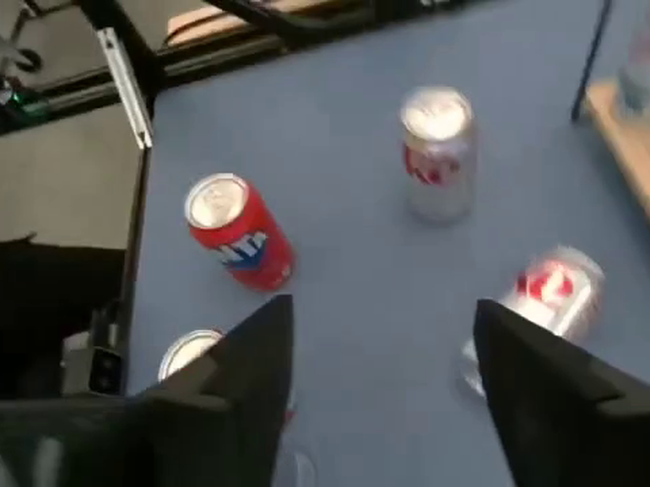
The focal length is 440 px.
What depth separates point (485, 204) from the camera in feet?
1.443

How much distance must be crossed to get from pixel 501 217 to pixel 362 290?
0.515 ft

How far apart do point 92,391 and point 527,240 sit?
0.424m

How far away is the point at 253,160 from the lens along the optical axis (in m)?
0.552

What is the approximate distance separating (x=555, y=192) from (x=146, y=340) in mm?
442

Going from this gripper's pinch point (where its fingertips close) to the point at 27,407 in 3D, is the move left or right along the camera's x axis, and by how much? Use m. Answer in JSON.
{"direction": "left", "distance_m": 0.040}

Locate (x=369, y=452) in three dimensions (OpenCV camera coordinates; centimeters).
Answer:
(3.6, 17.0, 35.3)

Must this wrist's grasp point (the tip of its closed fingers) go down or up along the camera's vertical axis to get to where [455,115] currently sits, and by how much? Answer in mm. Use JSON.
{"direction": "up", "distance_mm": 120}

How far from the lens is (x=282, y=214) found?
0.500 meters

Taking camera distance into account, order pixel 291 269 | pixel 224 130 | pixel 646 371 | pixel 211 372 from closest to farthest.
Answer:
pixel 211 372 < pixel 646 371 < pixel 291 269 < pixel 224 130

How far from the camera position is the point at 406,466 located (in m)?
0.341

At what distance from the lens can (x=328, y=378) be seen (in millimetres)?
393

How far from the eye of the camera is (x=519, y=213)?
42.5 cm

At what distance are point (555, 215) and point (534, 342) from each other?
387mm

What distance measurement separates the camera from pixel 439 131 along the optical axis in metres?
0.338

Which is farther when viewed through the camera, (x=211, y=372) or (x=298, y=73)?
(x=298, y=73)

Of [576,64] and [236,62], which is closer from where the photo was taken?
[576,64]

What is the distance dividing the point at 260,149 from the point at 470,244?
0.287 m

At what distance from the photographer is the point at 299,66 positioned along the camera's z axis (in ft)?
2.017

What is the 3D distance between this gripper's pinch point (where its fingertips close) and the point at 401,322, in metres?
0.305

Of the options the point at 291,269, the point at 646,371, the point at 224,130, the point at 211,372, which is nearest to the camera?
the point at 211,372

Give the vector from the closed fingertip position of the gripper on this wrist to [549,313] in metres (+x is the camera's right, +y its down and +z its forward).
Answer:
(0.150, 0.033, 0.206)

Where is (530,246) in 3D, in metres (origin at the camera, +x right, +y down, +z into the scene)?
(0.195, 0.003, 0.407)

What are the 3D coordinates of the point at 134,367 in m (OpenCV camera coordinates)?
(-0.191, 0.125, 0.447)

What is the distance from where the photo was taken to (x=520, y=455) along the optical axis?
0.080 metres

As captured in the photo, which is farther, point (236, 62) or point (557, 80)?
point (236, 62)

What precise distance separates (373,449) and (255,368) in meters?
0.322
